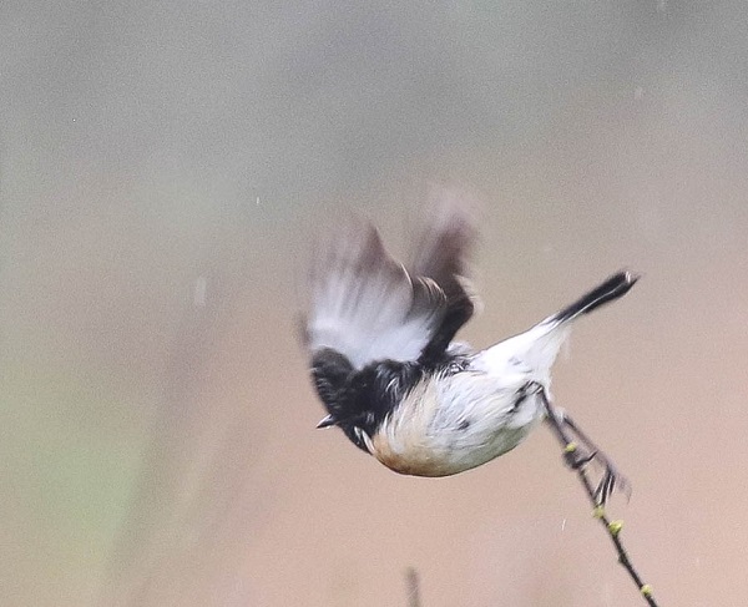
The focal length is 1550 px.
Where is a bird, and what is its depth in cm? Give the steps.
Location: (421, 353)
Edges: (309, 271), (621, 477)
Apparent size = √((621 − 309)² + (477 − 271)²) = 374 px
Actual size ≈ 12.6 cm
Depth = focal length × actual size / apparent size = 1550 × 12.6 / 374 = 52.2 cm
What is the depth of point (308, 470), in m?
0.671
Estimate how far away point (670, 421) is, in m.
0.674
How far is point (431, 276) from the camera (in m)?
0.516
